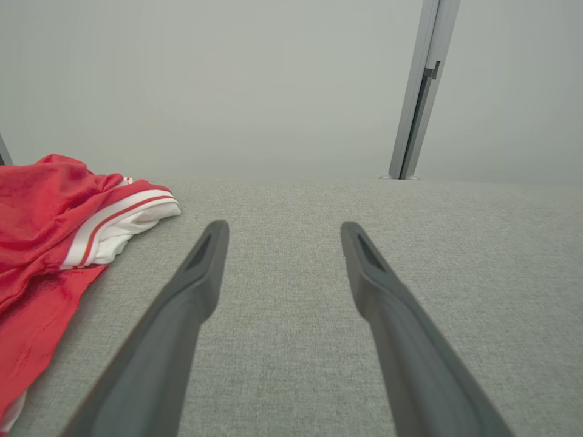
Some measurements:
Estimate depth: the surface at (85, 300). 22.6 cm.
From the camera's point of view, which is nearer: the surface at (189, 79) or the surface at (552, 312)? The surface at (552, 312).
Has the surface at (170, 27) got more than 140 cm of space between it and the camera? No.
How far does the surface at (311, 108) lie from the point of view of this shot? 65.3 cm.
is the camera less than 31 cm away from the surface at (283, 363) Yes.
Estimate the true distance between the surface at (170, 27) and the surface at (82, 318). 59.0 cm.
